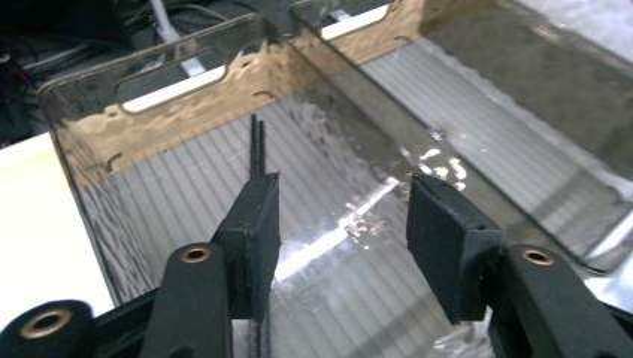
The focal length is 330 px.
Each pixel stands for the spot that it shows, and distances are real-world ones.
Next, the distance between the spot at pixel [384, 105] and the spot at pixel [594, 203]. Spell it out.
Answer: Nineteen centimetres
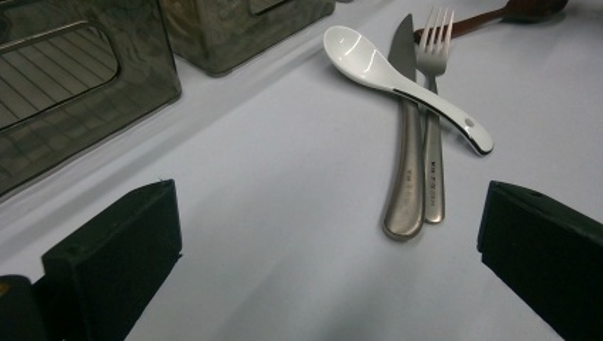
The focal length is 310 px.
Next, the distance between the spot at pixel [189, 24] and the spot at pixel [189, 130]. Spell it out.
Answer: Seven centimetres
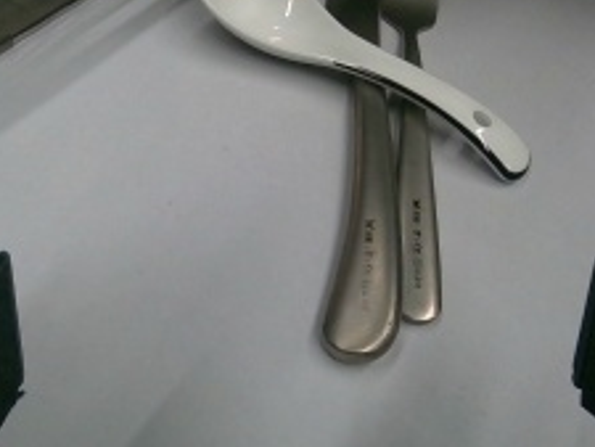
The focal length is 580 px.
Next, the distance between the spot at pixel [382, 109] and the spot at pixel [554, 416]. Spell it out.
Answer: Ten centimetres
